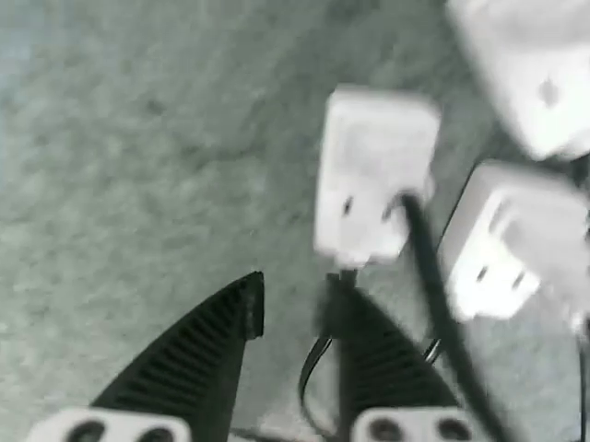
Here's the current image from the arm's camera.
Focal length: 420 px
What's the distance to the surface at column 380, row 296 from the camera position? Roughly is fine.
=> I'd say 0.17 meters.
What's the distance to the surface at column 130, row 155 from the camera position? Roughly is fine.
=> I'd say 0.14 meters.
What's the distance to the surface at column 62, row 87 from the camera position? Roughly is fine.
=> I'd say 0.13 meters.
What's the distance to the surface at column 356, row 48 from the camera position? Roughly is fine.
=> I'd say 0.12 meters.
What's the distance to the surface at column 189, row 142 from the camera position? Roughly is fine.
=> I'd say 0.14 meters.
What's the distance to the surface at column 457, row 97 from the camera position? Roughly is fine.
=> I'd say 0.13 meters.
